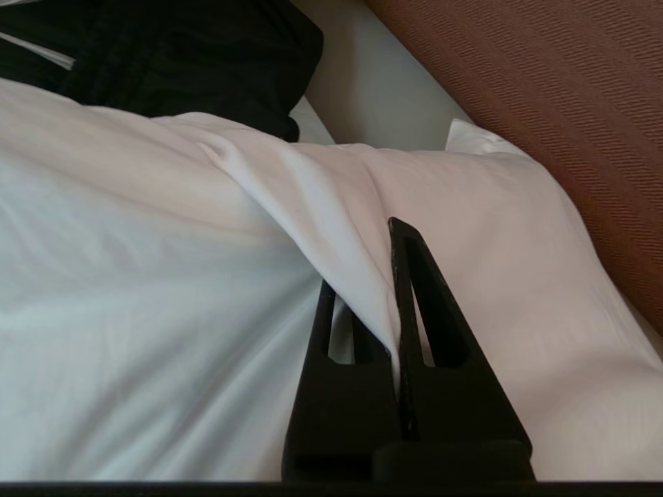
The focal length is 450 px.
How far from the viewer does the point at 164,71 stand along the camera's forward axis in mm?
382

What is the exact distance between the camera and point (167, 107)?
0.377m

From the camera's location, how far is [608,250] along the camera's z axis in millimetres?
349

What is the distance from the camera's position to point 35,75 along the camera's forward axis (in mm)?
350

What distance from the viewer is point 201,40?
0.401 m

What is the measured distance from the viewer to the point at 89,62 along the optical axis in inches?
14.08
